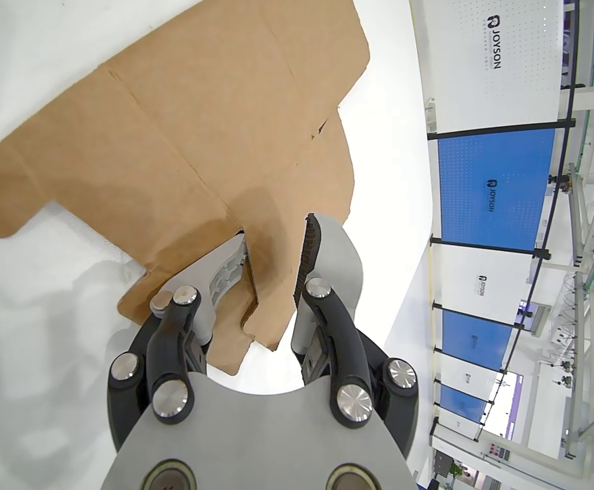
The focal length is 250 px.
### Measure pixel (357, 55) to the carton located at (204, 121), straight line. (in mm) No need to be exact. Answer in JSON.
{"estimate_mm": 166}

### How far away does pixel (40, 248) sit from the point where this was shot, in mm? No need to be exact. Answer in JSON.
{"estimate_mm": 70}

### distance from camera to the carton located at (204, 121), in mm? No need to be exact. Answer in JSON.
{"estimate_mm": 107}

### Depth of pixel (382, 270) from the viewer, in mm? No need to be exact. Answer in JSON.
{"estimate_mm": 301}

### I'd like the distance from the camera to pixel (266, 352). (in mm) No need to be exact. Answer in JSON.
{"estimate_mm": 163}

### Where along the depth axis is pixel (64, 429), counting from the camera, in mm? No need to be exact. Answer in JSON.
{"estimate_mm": 82}

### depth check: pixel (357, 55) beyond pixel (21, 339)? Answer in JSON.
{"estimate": true}

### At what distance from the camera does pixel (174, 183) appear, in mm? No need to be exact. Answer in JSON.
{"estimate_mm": 100}

